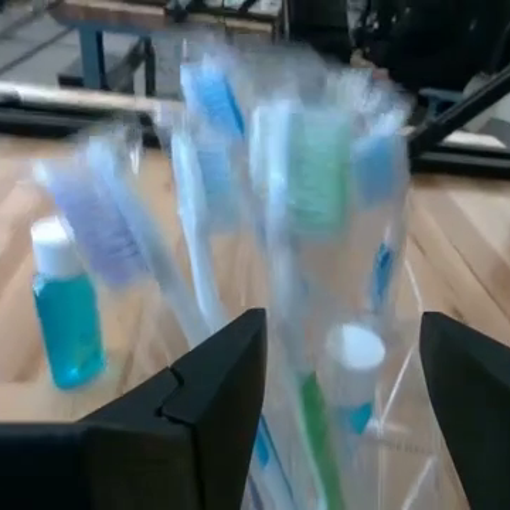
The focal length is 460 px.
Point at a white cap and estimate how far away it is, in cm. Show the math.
Position in the image: (57, 261)
Opposite edges: (43, 218), (62, 276)
Size in pixels = sqrt((62 - 43)^2 + (276 - 218)^2) = 61 px
Real size ≈ 2.8 cm
Distance from the camera = focal length * real size / size in pixels = 460 * 2.8 / 61 = 21.1 cm
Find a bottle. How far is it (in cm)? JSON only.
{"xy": [64, 288], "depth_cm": 21.3}
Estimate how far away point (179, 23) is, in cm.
134.2
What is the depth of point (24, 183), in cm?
41.4
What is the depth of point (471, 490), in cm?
8.3
